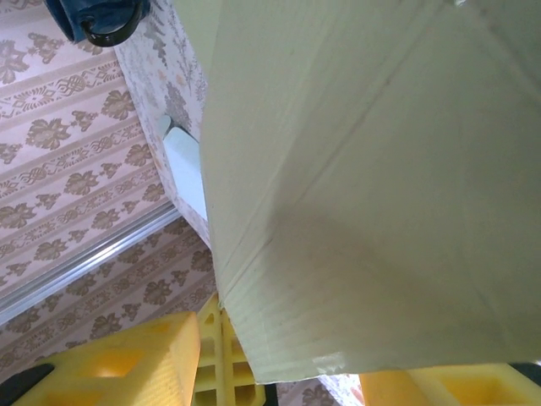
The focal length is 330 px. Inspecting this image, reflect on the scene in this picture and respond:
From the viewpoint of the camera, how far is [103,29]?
0.334 m

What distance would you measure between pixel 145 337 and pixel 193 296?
0.779 metres

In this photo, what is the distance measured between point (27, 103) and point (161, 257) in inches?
18.36

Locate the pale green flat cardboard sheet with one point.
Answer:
(363, 169)

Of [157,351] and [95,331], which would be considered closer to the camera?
[157,351]

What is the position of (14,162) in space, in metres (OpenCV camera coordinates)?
(-0.459, -0.071, 0.580)

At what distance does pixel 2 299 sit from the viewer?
74.9cm

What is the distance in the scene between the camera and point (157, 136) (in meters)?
0.623

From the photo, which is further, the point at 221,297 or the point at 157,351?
the point at 221,297

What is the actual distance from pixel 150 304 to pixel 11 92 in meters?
0.518

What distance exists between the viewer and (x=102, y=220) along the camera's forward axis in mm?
810

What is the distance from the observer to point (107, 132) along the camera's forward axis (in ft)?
2.175

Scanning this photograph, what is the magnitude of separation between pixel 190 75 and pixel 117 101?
340 mm

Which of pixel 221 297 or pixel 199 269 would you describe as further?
pixel 199 269

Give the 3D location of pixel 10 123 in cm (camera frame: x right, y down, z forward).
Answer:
(-43.0, -13.0, 53.4)

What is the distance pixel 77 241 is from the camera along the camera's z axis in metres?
0.798

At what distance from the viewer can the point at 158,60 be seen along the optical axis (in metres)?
0.420

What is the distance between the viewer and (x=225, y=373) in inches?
6.36
